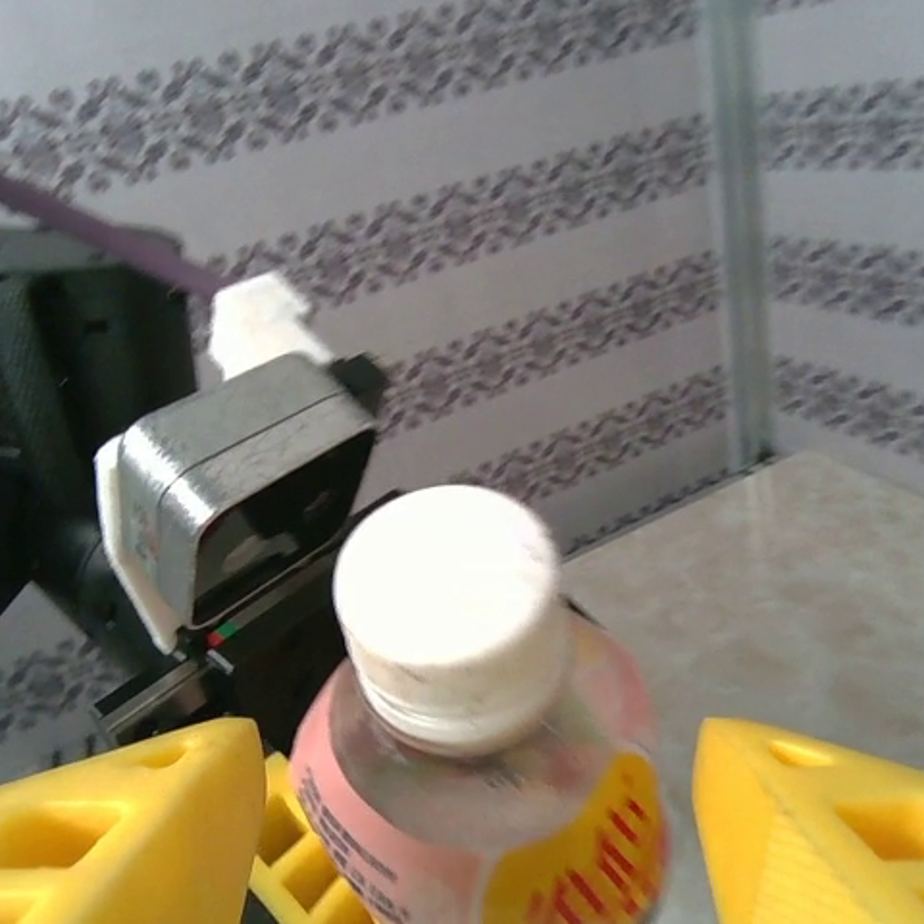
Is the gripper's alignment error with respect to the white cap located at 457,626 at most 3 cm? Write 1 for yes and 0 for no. 1
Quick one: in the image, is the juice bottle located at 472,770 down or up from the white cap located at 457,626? down
